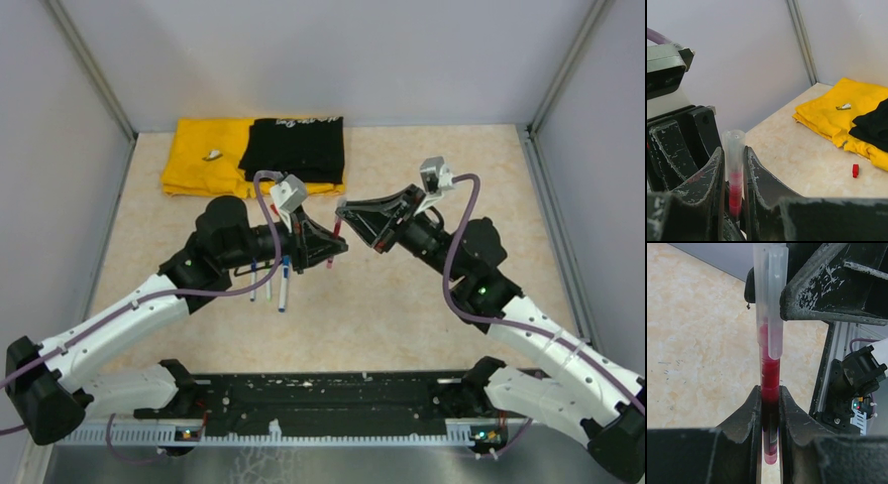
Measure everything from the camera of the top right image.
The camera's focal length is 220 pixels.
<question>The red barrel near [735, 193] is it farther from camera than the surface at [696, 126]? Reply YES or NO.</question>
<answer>NO</answer>
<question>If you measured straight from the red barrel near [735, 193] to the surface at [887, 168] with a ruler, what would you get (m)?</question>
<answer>I get 0.448 m.</answer>
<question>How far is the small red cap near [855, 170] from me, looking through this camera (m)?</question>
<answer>Close to 0.536 m.</answer>
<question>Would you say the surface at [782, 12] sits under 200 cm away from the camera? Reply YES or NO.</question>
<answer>YES</answer>
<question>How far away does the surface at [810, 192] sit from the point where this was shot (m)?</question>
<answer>Roughly 0.541 m.</answer>
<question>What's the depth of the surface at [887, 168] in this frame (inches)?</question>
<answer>The camera is 19.7 in from the surface at [887, 168].</answer>
